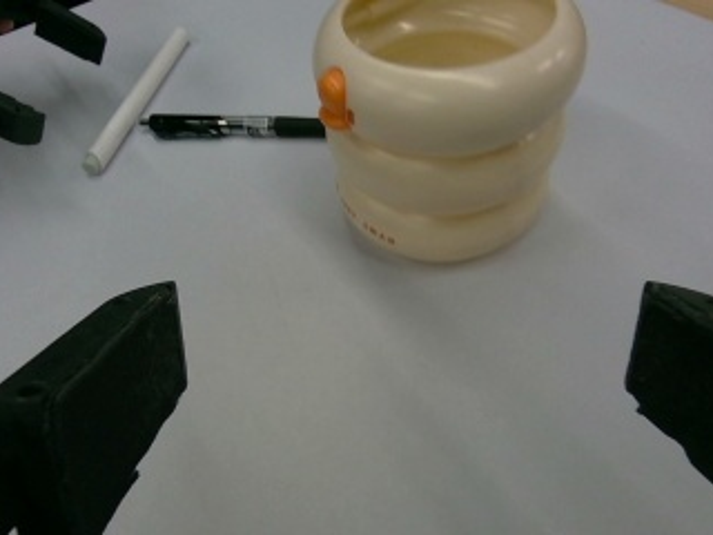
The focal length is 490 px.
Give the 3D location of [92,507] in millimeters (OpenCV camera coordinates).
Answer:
(-35, 32, 65)

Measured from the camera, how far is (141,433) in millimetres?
76

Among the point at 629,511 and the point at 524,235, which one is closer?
the point at 629,511

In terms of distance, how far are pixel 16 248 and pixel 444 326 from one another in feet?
0.78

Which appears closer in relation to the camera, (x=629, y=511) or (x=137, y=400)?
(x=137, y=400)

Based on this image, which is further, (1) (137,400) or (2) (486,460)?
(2) (486,460)

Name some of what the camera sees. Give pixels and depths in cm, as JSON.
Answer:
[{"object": "cup", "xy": [453, 123], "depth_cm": 16.6}, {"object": "pen", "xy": [232, 125], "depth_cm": 29.7}]

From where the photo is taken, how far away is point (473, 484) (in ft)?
0.57

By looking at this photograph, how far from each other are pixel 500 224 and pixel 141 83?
0.862 ft

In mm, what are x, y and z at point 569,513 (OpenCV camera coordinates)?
(74, 85, 166)

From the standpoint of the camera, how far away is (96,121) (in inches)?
12.97

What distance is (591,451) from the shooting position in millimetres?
177

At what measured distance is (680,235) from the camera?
22.5 centimetres

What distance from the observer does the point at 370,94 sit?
6.61 inches

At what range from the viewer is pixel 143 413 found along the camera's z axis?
0.08 meters

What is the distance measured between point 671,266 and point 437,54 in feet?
0.47

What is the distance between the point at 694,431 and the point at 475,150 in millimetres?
120

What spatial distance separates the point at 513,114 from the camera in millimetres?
167
